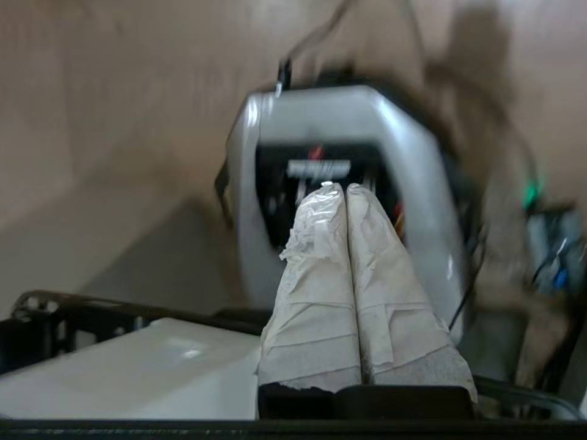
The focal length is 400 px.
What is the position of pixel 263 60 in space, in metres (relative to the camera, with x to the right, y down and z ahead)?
(-0.072, -0.386, 0.962)

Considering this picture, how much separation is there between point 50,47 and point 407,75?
1.10 metres

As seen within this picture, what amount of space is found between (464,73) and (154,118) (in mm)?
882

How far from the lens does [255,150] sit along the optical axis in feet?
2.66

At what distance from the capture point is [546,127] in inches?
30.50

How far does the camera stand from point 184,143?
4.017 ft

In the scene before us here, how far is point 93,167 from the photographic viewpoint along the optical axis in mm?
1485

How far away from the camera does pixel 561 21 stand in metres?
0.67

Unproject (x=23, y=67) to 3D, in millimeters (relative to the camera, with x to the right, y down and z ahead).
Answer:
(-903, -511, 1355)

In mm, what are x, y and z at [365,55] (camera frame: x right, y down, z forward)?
(157, -356, 851)

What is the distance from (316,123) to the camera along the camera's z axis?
714mm

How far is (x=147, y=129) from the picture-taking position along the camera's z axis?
1.26m

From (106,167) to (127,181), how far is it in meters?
0.09

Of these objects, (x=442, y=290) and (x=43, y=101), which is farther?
(x=43, y=101)

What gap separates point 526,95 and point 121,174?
1.27m

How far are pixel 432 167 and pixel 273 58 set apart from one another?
1.618ft

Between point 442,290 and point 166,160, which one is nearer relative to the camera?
point 442,290

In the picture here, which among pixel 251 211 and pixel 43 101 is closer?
pixel 251 211

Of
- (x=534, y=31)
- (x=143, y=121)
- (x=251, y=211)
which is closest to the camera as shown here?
(x=534, y=31)

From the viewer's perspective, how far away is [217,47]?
3.260 ft

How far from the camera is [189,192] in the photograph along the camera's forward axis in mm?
1330

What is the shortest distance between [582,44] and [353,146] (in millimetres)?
444

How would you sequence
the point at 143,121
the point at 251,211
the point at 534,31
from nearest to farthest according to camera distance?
the point at 534,31
the point at 251,211
the point at 143,121
